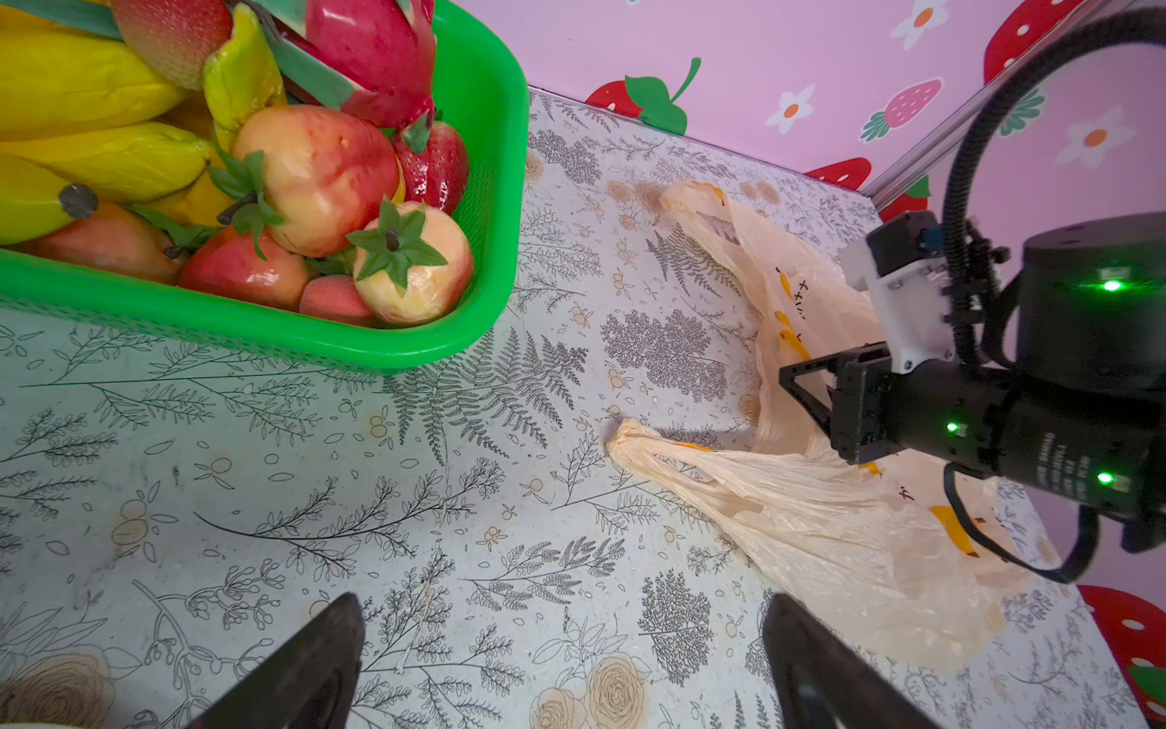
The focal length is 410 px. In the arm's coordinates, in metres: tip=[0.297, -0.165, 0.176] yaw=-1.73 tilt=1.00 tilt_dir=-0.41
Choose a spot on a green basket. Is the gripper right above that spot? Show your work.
Green basket: pixel (480, 82)
Where the gripper would land: (456, 616)
Error right in the image ~ -0.032 m (measured in the arm's xy plane; from this camera angle, the point appears right of the landing spot)
Error up in the image ~ 0.323 m
Image right, in the arm's axes = (cos(yaw), sin(yaw)) = (cos(-1.73), sin(-1.73)) = (-0.159, -0.987)
Image up, in the arm's axes = (-sin(yaw), cos(yaw)) = (0.987, -0.159)
Move = error right * image right + error up * image up = -0.032 * (-0.159, -0.987) + 0.323 * (0.987, -0.159) = (0.324, -0.020) m
Goal = tip + move = (0.297, -0.165) + (0.324, -0.020) = (0.621, -0.185) m
Distance to move = sqrt(0.324**2 + (-0.020)**2) = 0.325 m
Lined up (within 0.02 m)? 0.325 >= 0.02, so no
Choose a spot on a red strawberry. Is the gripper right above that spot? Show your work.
Red strawberry: pixel (172, 31)
Where the gripper would land: (456, 616)
Error right in the image ~ -0.151 m
Error up in the image ~ 0.195 m
Image right, in the arm's axes = (cos(yaw), sin(yaw)) = (cos(-1.73), sin(-1.73)) = (-0.159, -0.987)
Image up, in the arm's axes = (-sin(yaw), cos(yaw)) = (0.987, -0.159)
Move = error right * image right + error up * image up = -0.151 * (-0.159, -0.987) + 0.195 * (0.987, -0.159) = (0.216, 0.118) m
Goal = tip + move = (0.297, -0.165) + (0.216, 0.118) = (0.513, -0.047) m
Distance to move = sqrt(0.216**2 + 0.118**2) = 0.246 m
Lined up (within 0.02 m)? 0.246 >= 0.02, so no
